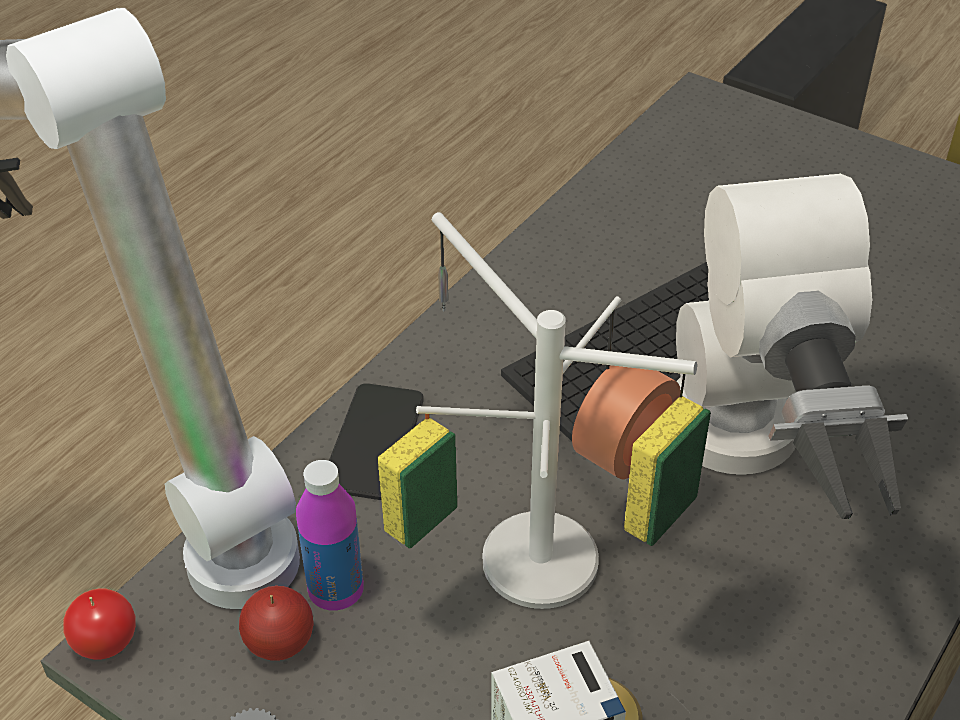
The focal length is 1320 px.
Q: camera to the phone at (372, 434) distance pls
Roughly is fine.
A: The phone at (372, 434) sits about 1.4 metres away.
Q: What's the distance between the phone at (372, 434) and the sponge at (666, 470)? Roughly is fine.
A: Roughly 0.4 metres in a straight line.
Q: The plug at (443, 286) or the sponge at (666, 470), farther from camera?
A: The plug is deeper.
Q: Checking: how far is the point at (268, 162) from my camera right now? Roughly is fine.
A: Roughly 2.9 metres from the viewpoint.
